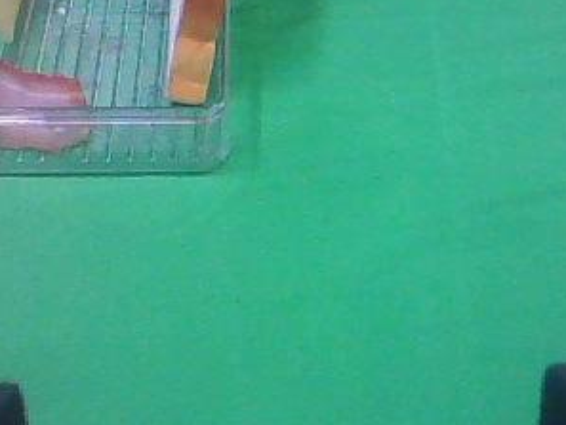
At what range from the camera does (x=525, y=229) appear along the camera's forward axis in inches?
17.53

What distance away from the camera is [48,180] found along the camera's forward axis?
1.509ft

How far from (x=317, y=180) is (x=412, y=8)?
0.462 ft

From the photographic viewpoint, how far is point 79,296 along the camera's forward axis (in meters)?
0.419

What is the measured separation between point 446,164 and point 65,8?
0.235 meters

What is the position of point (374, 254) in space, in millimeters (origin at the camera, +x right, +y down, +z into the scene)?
(42, 19, 436)

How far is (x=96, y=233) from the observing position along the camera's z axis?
441 millimetres

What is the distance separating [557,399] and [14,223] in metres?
0.367

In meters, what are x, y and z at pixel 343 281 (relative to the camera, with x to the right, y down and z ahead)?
(0.027, 0.031, 0.426)

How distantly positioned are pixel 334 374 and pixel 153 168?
0.140 meters

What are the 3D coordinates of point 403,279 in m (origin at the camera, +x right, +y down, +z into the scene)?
(0.054, 0.030, 0.427)

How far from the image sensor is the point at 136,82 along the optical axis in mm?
503

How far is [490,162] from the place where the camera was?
1.544ft

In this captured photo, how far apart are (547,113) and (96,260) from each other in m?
0.240

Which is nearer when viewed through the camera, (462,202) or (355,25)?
(462,202)

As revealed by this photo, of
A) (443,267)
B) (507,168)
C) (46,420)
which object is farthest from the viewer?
(507,168)

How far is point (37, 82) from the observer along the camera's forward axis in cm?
45.7

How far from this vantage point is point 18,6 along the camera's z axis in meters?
0.536

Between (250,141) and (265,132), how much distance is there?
10 mm

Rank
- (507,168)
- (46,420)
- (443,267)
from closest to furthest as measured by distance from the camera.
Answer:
(46,420) → (443,267) → (507,168)

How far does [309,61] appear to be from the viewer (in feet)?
1.687
